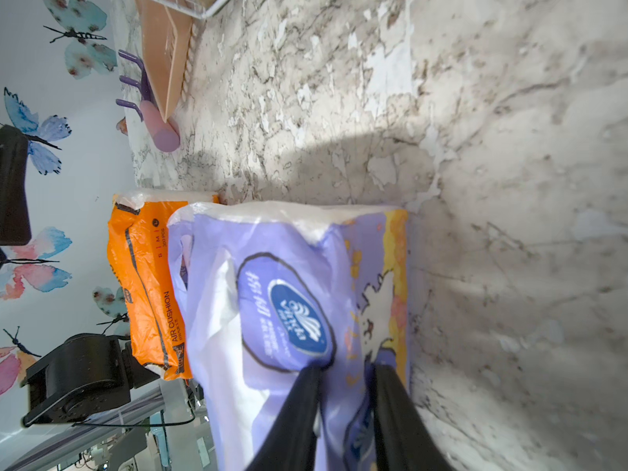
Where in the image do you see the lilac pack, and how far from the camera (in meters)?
[287, 286], 0.084 meters

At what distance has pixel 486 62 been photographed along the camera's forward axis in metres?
0.077

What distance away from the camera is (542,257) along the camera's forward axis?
7.3 cm

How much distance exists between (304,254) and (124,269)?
189 mm

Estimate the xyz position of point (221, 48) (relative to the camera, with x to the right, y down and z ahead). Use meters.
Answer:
(-0.069, -0.134, 0.210)

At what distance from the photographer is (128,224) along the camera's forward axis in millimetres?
198

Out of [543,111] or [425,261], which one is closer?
[543,111]

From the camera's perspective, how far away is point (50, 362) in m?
0.345

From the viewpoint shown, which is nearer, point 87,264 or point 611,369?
point 611,369

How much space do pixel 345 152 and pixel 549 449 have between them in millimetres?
128

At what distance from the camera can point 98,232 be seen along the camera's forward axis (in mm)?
614

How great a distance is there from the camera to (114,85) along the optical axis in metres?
0.602

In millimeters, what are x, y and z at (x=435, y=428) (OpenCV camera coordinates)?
(53, 78, 109)

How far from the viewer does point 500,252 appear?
0.081 meters

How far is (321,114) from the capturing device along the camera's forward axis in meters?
0.137

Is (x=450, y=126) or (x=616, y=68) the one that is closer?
(x=616, y=68)

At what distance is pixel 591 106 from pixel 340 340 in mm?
89

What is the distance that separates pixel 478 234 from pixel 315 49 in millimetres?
114
